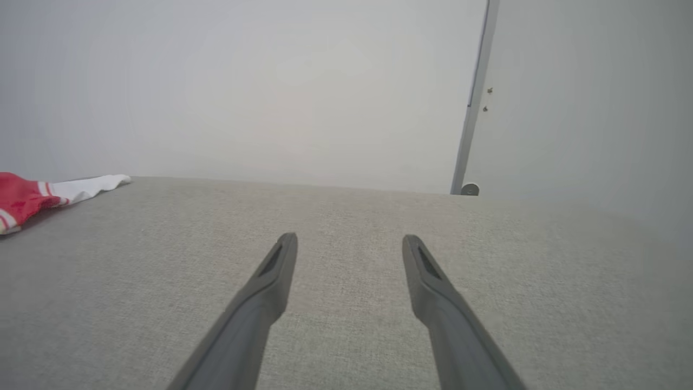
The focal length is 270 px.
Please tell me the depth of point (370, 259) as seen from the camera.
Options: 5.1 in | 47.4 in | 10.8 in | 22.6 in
10.8 in
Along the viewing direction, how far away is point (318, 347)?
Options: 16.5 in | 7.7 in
7.7 in
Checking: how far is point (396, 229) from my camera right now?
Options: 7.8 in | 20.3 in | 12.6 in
12.6 in
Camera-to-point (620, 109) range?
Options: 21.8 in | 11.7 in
21.8 in
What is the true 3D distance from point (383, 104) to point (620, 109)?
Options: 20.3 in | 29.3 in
20.3 in
